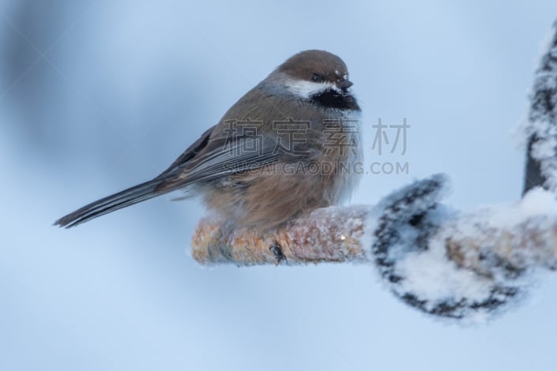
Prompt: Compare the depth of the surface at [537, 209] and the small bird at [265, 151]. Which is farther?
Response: the small bird at [265, 151]

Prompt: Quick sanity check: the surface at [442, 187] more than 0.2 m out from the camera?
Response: yes

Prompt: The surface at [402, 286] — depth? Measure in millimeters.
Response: approx. 271 mm

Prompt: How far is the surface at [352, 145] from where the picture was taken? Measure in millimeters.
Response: approx. 447 mm

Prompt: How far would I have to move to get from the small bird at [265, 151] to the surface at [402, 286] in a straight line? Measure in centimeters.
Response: approx. 18.1 cm

